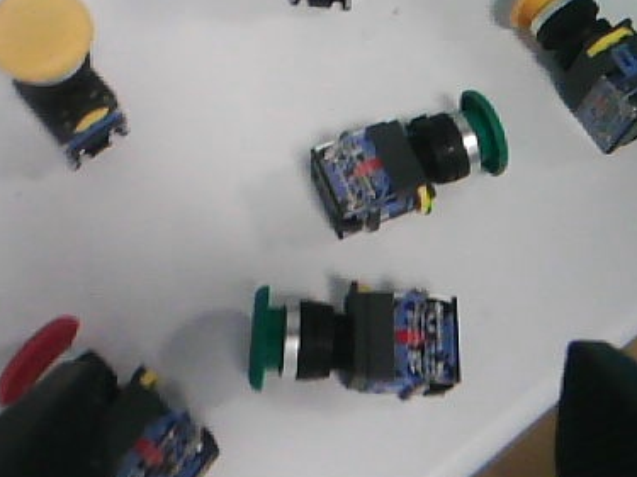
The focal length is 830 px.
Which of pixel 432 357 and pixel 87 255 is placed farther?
pixel 87 255

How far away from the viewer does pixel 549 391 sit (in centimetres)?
33.4

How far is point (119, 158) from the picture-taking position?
36.8cm

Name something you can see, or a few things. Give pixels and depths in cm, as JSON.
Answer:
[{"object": "tipped-over red button", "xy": [36, 359], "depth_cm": 29.8}]

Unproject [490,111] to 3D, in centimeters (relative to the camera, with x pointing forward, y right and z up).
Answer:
(33.9, 7.1, 5.2)

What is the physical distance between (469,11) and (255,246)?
0.15 m

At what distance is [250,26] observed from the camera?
0.39m

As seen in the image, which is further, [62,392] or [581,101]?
[581,101]

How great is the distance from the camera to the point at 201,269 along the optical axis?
35.0cm

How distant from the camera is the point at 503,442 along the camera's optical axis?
33.1 cm

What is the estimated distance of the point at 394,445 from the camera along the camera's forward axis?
12.83 inches

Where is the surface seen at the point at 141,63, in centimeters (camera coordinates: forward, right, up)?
(38.5, -8.2, 8.1)

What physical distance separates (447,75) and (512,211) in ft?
0.24

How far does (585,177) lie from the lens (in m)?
0.36

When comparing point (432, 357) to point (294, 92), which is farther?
point (294, 92)

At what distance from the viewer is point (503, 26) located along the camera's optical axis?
15.29 inches

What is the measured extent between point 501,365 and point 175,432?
12.9 centimetres

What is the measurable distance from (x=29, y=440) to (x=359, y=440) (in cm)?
24.7
